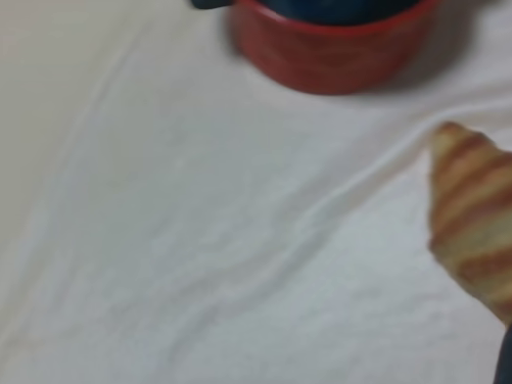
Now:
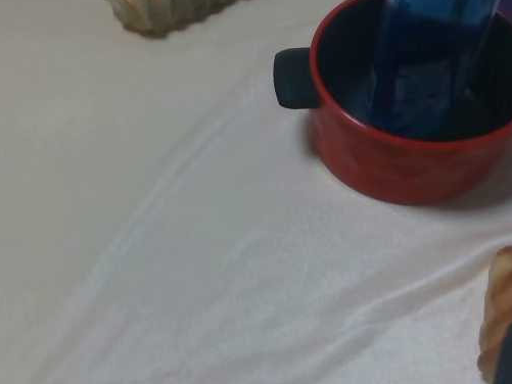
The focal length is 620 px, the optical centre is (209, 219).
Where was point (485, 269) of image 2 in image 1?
[426, 149]
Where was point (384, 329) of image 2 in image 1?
[335, 226]
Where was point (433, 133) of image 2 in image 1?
[359, 12]
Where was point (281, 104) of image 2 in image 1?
[196, 5]
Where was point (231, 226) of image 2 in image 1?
[166, 146]
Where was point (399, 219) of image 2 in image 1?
[335, 110]
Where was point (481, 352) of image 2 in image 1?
[431, 236]
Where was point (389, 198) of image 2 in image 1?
[323, 90]
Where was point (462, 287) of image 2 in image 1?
[405, 170]
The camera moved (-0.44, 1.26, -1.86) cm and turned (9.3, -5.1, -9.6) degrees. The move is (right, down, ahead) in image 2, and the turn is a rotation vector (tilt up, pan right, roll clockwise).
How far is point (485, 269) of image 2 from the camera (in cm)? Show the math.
Match in image 1: (426, 149)
Lens distortion: small
With the camera's turn undone = (426, 149) rotated by (-9.3, 5.1, 9.6) degrees = (490, 292)
Parallax in y = 292 - 269 = 23 px
Pixels from centre = 292 - 219 = 73 px
Depth = (focal length × move down - pixels from centre × move ahead) / parallax = (620 × 1.26 - 73 × (-1.86)) / 23 = (781.2 - (-135.78)) / 23 = 916.98 / 23 = 39.9 cm
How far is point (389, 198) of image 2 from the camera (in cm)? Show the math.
Match in image 1: (323, 90)
Lens distortion: small
With the camera's turn undone = (323, 90) rotated by (-9.3, 5.1, 9.6) degrees = (390, 216)
Parallax in y = 216 - 198 = 18 px
Pixels from centre = 216 - 219 = -3 px
Depth = (focal length × move down - pixels from centre × move ahead) / parallax = (620 × 1.26 - (-3) × (-1.86)) / 18 = (781.2 - 5.58) / 18 = 775.62 / 18 = 43.1 cm
